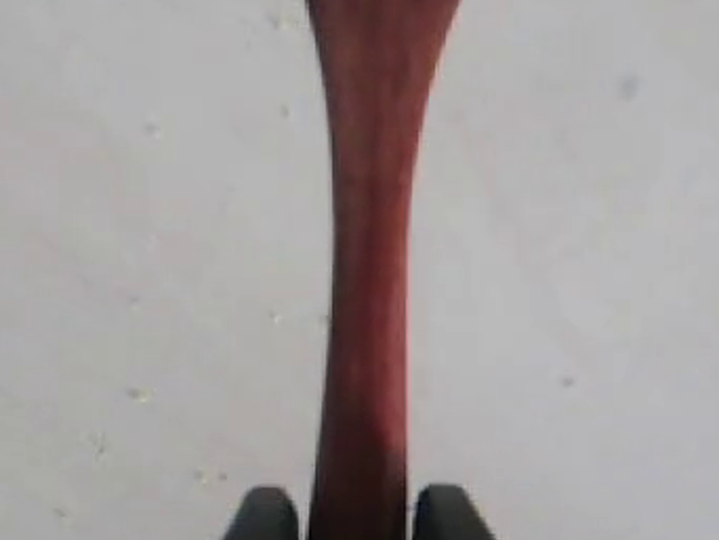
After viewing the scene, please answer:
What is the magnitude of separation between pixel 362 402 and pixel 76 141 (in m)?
0.11

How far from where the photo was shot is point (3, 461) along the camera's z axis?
0.680 ft

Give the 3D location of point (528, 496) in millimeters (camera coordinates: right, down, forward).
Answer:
(36, 48, 220)

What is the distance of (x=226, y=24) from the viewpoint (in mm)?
202

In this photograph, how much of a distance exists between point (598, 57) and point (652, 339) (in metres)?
0.06

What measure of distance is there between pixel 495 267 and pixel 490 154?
0.91 inches

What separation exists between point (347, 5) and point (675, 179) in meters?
0.12

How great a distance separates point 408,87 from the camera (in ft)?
0.37

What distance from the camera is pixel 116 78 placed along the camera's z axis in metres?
0.20

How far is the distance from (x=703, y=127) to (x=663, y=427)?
0.06 metres

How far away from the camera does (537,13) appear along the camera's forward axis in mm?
208

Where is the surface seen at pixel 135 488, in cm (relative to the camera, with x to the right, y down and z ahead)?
(-4.6, 4.5, 21.1)

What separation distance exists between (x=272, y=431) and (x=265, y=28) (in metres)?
0.08

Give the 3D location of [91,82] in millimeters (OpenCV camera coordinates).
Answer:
(-51, -36, 200)

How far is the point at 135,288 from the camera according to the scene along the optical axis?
0.21 m

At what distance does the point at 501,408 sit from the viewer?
0.22 m

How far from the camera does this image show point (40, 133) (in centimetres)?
20.0

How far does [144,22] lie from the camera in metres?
0.20
